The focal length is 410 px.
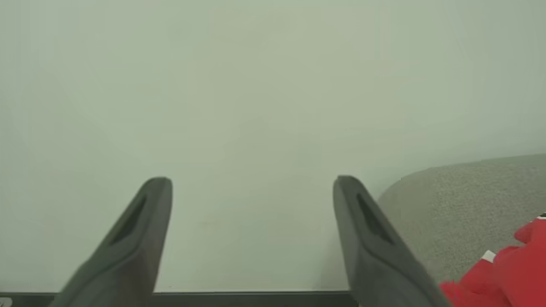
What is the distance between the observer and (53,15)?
533 mm

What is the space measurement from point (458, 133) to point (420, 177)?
0.09 m

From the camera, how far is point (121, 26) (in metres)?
0.53

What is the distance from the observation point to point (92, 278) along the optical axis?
0.08m

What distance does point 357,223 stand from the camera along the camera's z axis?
9.6 centimetres

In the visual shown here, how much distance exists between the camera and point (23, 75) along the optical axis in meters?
0.58

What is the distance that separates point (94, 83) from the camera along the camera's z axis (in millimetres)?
570

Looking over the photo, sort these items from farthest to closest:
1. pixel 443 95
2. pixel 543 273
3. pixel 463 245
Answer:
pixel 443 95 → pixel 463 245 → pixel 543 273

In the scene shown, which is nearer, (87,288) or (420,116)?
(87,288)

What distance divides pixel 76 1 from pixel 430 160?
50.1 cm

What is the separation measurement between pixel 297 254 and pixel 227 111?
267mm

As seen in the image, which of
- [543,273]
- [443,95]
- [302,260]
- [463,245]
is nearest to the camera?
[543,273]

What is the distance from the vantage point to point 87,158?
63.0 centimetres

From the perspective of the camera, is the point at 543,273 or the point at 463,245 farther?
the point at 463,245

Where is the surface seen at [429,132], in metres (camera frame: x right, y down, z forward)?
(0.204, -0.028, 0.540)

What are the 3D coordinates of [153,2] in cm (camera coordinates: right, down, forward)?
(-14.4, -18.4, 51.0)

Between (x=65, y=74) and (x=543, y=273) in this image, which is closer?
(x=543, y=273)

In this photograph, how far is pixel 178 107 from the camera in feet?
1.87

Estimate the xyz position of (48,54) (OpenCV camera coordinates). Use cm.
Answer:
(-30.2, -13.4, 55.8)

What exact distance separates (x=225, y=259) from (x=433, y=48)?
1.478ft

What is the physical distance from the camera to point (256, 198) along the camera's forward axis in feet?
2.06

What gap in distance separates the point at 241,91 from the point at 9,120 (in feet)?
1.19

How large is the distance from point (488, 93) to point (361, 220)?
1.588 ft
